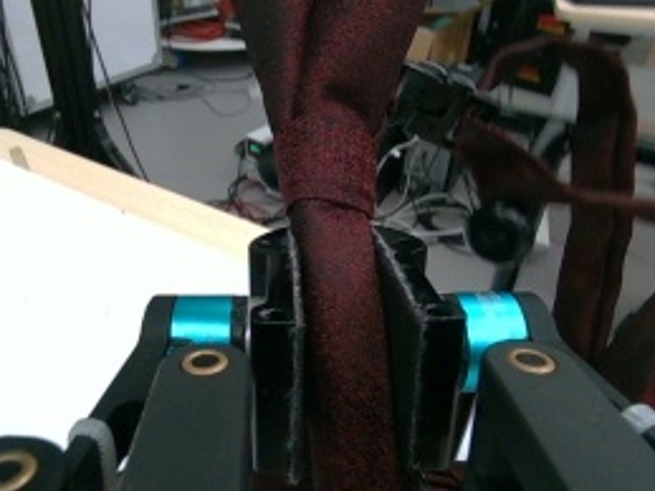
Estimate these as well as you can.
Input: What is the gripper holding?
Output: The gripper has a dark red necktie between its jaws.
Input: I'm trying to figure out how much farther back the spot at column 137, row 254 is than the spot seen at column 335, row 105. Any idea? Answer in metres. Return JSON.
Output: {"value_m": 0.291}
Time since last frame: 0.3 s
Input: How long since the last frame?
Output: 0.3 s
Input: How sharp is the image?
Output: Slightly soft and grainy
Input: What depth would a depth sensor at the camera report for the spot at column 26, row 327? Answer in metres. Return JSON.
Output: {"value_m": 0.322}
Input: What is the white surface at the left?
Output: A white board or tabletop with a wooden edge
